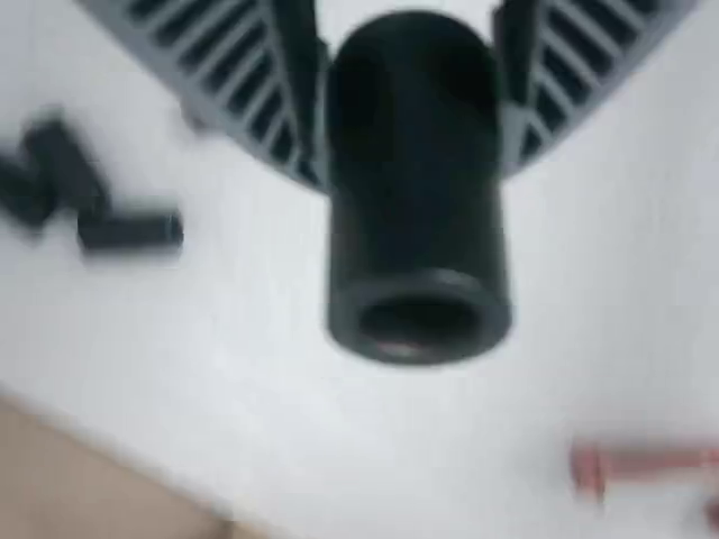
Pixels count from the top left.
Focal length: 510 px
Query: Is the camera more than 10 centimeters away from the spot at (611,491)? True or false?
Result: True.
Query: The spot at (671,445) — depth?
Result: 31.1 centimeters.
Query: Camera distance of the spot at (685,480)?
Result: 30.3 centimeters.
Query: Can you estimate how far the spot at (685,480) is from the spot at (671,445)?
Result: 2.0 centimeters.
